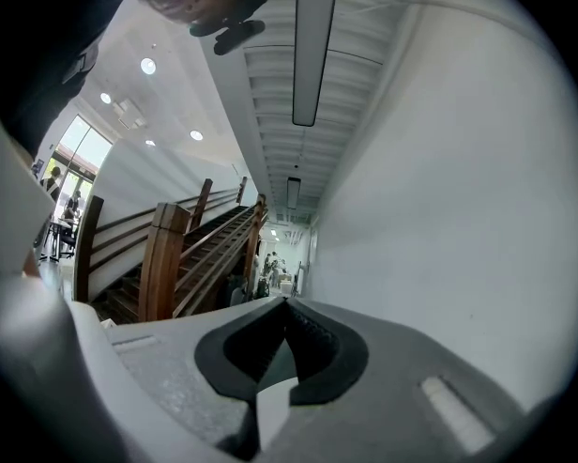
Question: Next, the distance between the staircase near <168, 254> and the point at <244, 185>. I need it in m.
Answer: 4.080

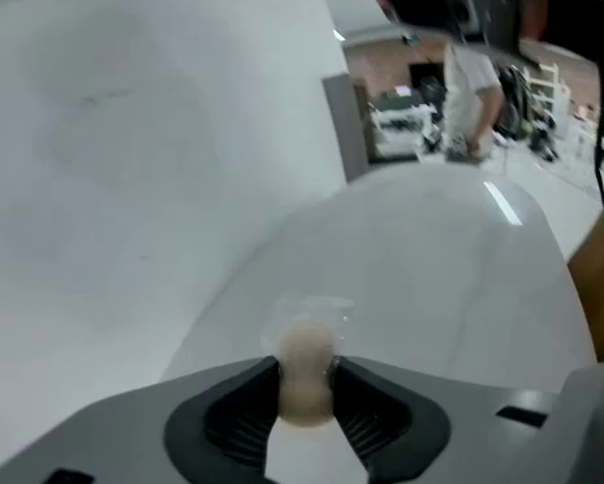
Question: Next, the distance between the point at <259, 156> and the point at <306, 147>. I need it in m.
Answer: 0.282

